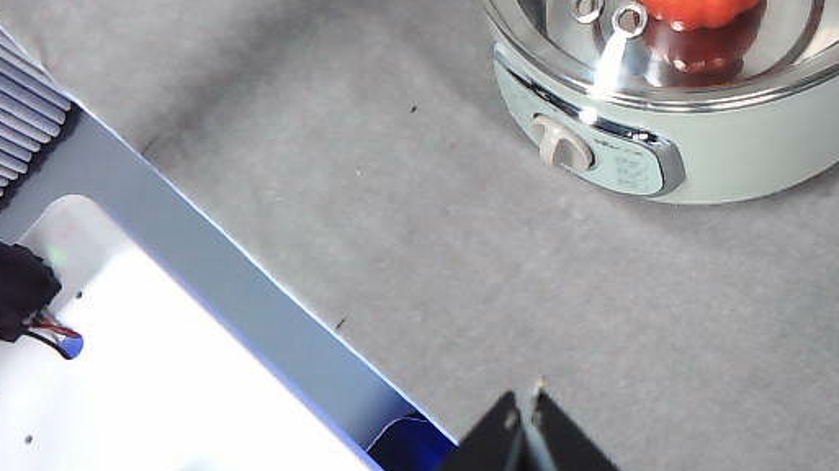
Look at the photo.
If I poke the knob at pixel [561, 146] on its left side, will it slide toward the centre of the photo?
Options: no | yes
no
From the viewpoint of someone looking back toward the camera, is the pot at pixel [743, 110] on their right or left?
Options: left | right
left
